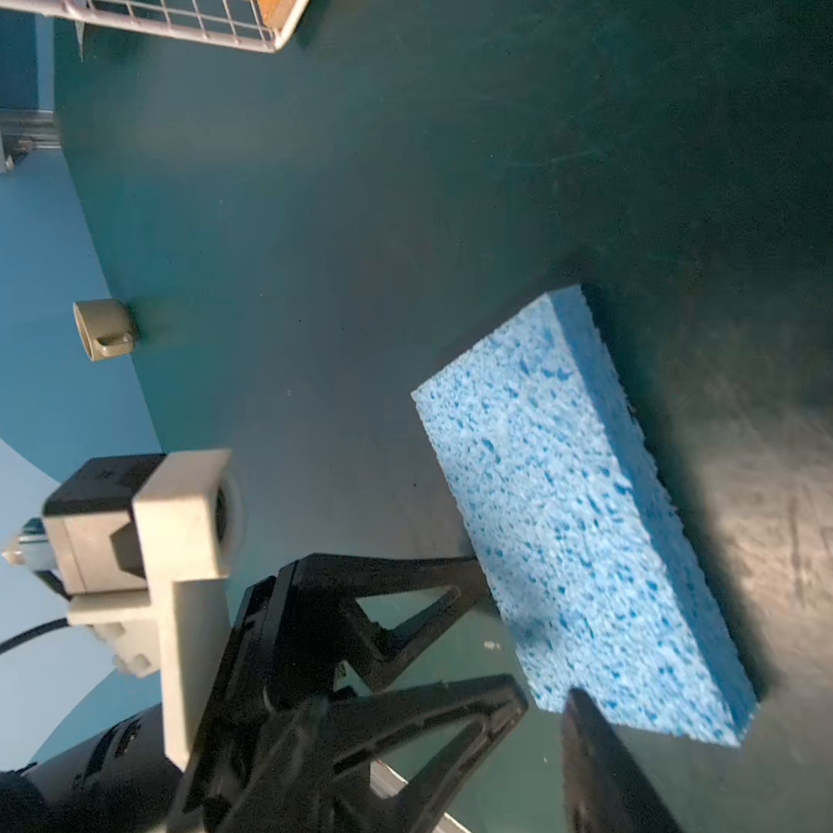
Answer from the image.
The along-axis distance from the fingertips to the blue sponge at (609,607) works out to 2 inches.
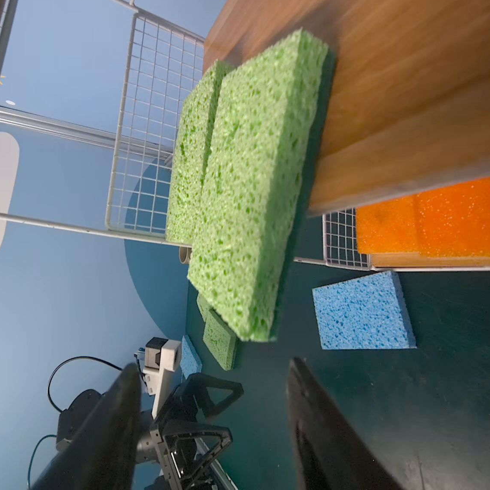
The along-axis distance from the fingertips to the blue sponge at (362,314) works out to 8 inches.
